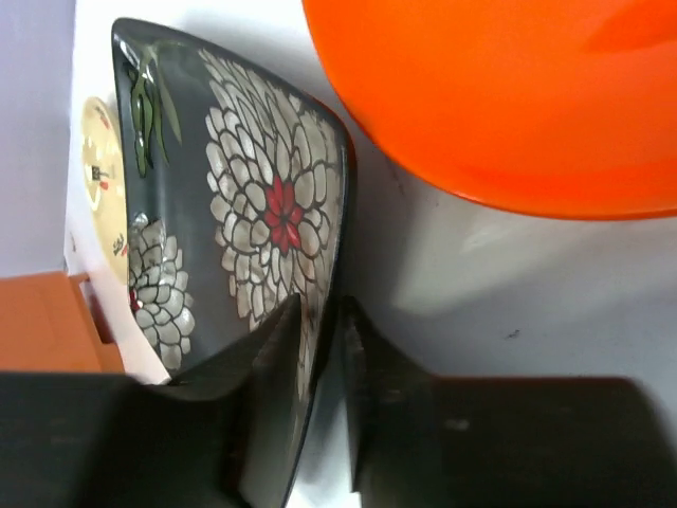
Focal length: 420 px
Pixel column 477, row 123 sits 3.3in from the camera.
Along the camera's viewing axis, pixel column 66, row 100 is 20.9in out.
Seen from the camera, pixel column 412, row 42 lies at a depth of 3.8in.
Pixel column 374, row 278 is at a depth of 5.2in.
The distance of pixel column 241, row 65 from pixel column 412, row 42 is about 2.8in.
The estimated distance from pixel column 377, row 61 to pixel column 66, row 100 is 23.1in.
